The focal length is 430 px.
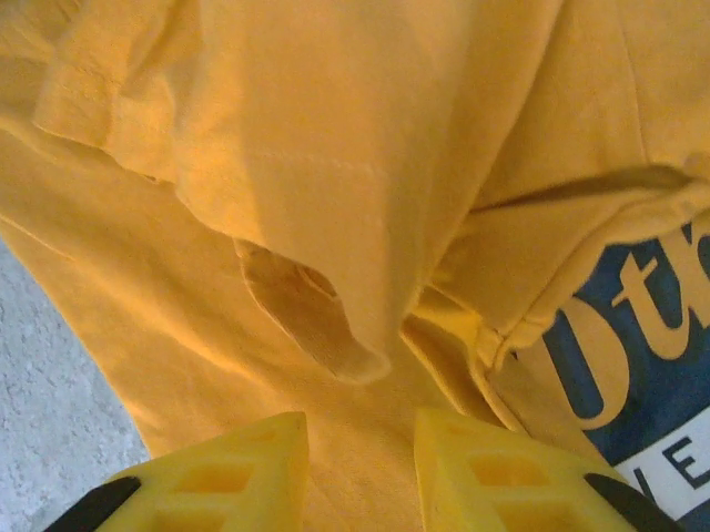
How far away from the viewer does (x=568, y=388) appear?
11.3 cm

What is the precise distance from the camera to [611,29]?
0.318ft

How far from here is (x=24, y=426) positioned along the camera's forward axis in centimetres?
16.2

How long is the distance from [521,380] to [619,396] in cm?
2.5

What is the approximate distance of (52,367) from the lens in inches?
6.29

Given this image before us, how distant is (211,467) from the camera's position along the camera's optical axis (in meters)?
0.066

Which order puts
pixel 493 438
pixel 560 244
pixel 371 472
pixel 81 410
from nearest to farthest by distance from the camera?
pixel 493 438 → pixel 560 244 → pixel 371 472 → pixel 81 410

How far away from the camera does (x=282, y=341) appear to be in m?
0.128

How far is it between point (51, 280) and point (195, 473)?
120mm

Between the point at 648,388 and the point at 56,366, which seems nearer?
the point at 648,388

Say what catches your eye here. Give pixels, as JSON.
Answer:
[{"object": "orange t-shirt", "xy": [333, 167]}]

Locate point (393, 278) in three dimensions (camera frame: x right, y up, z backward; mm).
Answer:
(7, -2, -87)

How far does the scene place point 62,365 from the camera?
0.521ft

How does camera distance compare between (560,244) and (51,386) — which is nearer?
(560,244)

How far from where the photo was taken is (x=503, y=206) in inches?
4.19

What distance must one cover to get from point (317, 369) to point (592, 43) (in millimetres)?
108

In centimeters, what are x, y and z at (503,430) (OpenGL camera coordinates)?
(2.6, -2.9, -7.6)

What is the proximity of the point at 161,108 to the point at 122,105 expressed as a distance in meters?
0.015
